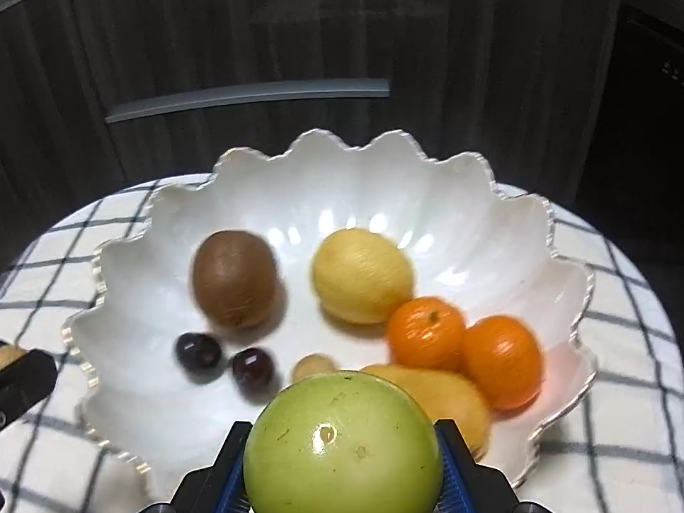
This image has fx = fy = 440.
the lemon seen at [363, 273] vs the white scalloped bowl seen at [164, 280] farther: white scalloped bowl
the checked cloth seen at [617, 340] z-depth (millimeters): 259
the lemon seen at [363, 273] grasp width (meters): 0.06
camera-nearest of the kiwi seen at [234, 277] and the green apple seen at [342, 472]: green apple
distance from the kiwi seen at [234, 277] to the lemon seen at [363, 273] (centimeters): 7
